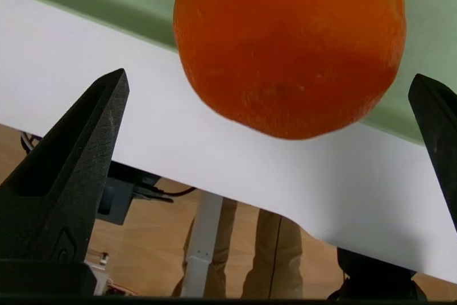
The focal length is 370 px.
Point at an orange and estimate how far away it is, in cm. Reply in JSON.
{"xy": [290, 13], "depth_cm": 8.8}
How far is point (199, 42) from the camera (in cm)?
10.0
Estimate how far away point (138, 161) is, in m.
0.274
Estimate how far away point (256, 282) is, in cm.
111.8
